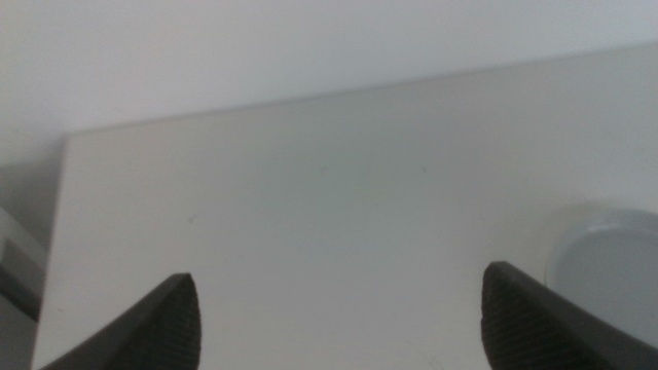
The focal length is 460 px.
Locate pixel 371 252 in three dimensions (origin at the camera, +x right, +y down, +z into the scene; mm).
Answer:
(39, 67, 477)

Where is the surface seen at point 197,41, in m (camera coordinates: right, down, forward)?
(-0.154, -0.165, 0.529)

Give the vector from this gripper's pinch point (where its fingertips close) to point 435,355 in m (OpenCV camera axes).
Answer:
(0.085, 0.118, 0.289)

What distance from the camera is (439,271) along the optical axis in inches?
18.11

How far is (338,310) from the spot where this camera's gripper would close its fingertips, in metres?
0.330

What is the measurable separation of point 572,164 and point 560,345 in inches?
20.56

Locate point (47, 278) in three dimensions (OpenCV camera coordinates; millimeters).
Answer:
(-288, 91, 470)

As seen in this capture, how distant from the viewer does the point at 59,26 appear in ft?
1.593

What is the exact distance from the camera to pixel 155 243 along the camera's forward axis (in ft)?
1.610

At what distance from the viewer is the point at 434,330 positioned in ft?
1.384

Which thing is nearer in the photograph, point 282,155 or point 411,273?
point 411,273

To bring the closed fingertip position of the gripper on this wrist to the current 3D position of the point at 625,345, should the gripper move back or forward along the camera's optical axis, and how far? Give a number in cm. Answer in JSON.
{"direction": "back", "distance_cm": 4.2}

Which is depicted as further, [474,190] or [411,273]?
[474,190]

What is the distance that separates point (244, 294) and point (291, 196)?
0.413ft

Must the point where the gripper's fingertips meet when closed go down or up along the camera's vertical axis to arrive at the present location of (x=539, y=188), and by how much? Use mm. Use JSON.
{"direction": "up", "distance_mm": 27}

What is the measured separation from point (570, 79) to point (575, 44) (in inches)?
1.82

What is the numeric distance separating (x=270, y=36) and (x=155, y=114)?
184 mm

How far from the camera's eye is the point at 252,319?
0.434 m

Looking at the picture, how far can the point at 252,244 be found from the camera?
19.15 inches

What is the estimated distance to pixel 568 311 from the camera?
90 millimetres

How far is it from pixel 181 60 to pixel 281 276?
281mm

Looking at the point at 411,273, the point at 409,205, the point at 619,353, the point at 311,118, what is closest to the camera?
the point at 619,353

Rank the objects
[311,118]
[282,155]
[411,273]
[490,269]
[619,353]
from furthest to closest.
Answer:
[311,118]
[282,155]
[411,273]
[490,269]
[619,353]

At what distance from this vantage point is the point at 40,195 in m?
0.665

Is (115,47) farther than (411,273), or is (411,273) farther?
(115,47)

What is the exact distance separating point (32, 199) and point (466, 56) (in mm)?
635

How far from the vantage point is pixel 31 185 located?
64.7 cm
